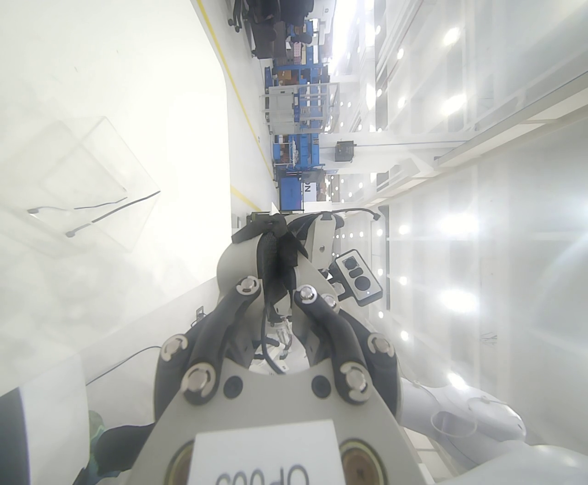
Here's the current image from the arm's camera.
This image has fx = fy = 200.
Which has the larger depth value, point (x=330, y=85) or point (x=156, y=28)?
point (x=330, y=85)

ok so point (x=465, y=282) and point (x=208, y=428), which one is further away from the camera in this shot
point (x=465, y=282)

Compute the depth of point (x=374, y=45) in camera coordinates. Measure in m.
about 5.22 metres

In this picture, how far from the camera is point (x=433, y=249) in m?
about 4.77 metres

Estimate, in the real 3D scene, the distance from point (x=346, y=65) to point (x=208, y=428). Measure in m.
about 7.42 metres

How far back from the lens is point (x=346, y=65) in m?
about 5.49 metres

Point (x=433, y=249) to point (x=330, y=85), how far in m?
about 4.59 metres

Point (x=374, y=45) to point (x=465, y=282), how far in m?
about 6.07 metres

